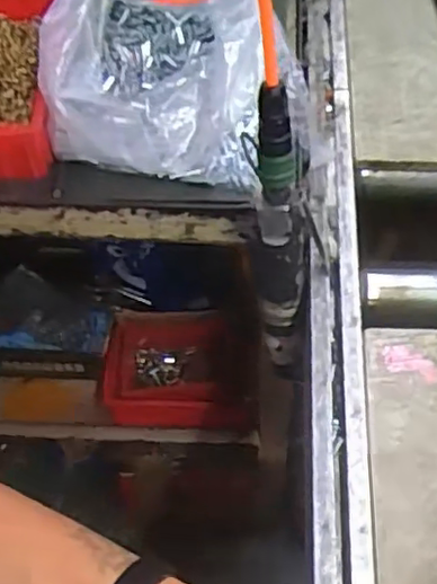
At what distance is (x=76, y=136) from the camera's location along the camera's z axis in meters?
0.61

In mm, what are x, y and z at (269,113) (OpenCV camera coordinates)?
(36, -120, 497)

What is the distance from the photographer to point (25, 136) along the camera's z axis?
1.942 ft

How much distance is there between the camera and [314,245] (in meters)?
0.59

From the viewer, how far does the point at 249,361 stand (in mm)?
867

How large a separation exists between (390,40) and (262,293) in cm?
32.2

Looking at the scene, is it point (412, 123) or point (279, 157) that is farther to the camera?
point (412, 123)

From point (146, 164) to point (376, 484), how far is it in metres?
0.33

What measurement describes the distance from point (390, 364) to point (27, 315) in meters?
0.63

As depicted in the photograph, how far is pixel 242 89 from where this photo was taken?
631 mm

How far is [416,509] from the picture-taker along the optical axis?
0.46 metres

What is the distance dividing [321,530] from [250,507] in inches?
25.73

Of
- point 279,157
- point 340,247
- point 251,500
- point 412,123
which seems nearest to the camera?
point 279,157

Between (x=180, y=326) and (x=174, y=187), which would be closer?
(x=174, y=187)

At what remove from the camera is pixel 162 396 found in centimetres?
87.6

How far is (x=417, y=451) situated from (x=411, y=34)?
46.2 cm

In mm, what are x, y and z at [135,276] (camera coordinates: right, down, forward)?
(-112, -18, 971)

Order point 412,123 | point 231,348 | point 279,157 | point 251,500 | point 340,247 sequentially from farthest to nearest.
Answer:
point 251,500, point 231,348, point 412,123, point 340,247, point 279,157

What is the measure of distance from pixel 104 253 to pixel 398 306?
1.555 feet

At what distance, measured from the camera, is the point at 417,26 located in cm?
75.5

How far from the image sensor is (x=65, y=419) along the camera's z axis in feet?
3.10

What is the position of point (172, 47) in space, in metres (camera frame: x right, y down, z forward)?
(-0.043, -0.235, 0.726)

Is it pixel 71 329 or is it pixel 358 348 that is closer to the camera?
pixel 358 348
